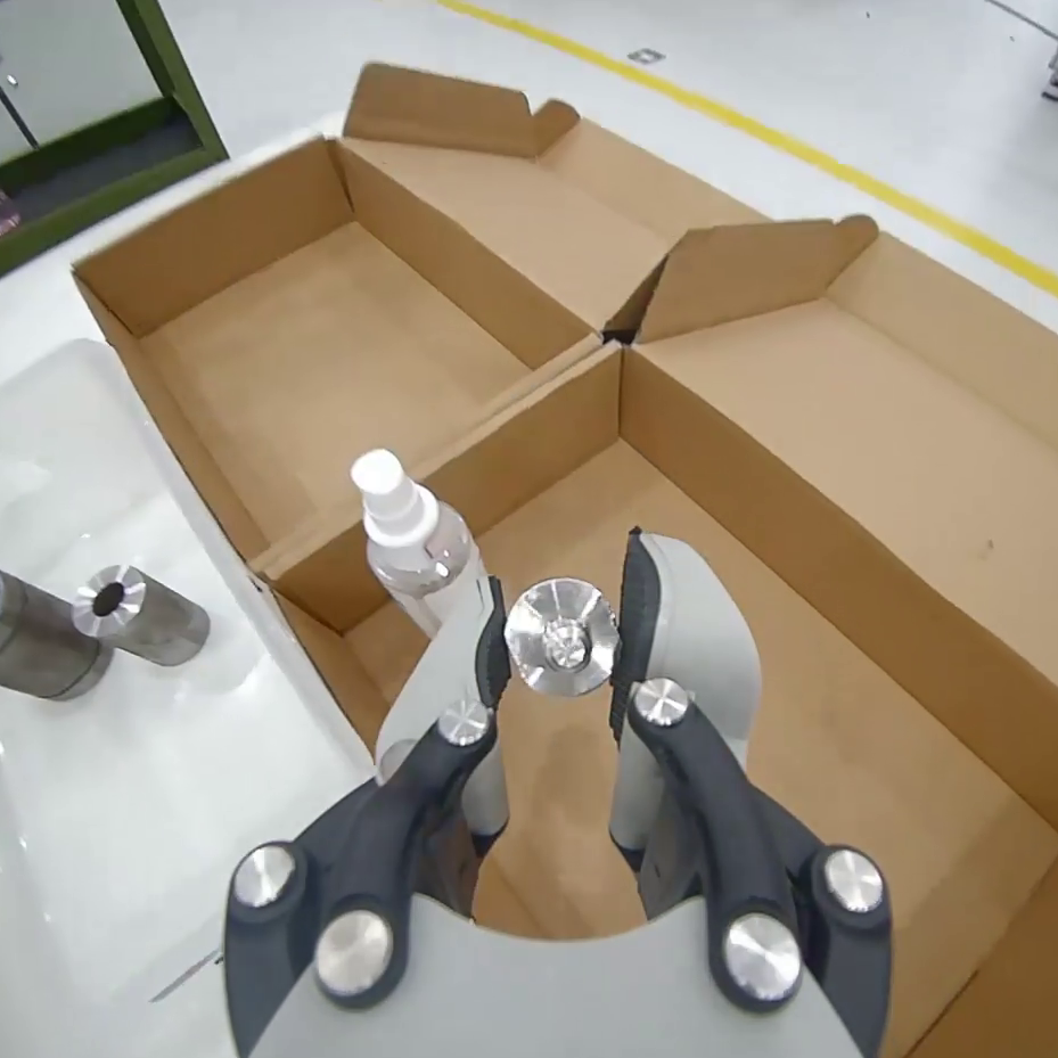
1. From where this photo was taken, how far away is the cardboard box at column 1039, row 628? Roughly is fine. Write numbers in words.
twenty-one centimetres
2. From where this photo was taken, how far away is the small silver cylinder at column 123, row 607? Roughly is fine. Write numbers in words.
twenty-five centimetres
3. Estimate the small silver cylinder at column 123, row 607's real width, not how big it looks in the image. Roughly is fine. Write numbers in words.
four centimetres
